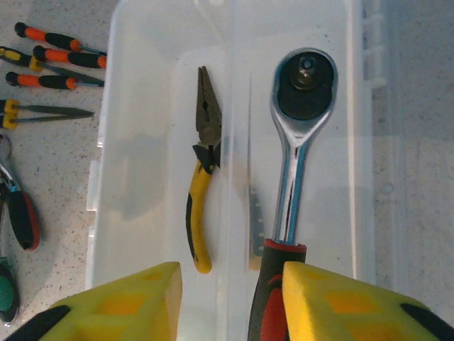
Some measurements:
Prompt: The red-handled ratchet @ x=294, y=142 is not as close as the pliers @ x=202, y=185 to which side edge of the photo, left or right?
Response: left

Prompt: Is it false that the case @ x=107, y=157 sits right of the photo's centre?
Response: yes

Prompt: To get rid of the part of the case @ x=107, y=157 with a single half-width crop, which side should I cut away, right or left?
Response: left

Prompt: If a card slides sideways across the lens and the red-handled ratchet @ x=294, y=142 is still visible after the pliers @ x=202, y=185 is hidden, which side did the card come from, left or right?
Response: left

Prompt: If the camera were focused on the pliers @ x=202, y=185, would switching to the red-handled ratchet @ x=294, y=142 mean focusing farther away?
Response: no

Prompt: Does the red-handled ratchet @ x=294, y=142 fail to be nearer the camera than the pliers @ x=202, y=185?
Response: no

